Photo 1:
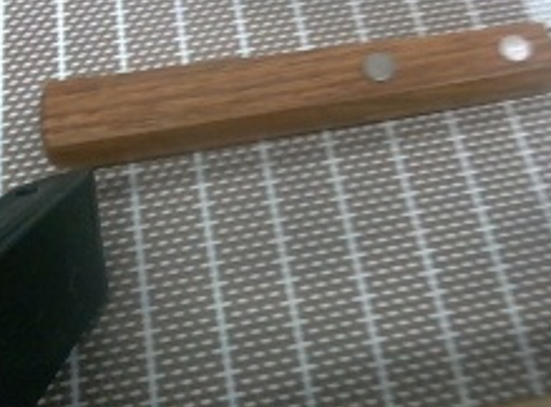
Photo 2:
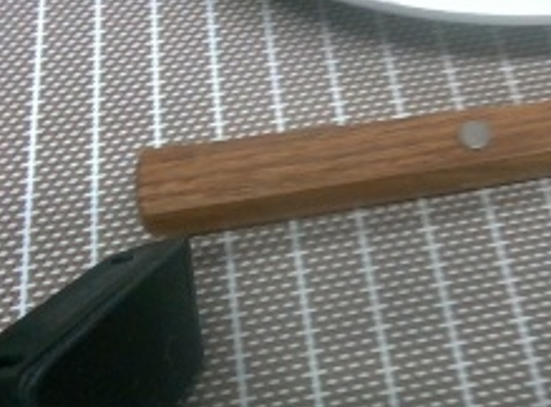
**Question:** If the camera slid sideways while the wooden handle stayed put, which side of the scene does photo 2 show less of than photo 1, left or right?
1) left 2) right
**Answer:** 2)

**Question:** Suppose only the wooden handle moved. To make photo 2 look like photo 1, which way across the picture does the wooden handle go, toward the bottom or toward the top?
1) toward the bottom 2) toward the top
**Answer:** 2)

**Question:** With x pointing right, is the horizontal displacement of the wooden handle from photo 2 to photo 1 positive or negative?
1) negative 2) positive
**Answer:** 1)

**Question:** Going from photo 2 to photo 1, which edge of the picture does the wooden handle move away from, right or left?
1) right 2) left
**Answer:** 1)

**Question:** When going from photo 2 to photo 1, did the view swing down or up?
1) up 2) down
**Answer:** 2)

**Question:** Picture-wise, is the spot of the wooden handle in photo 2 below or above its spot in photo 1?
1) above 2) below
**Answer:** 2)

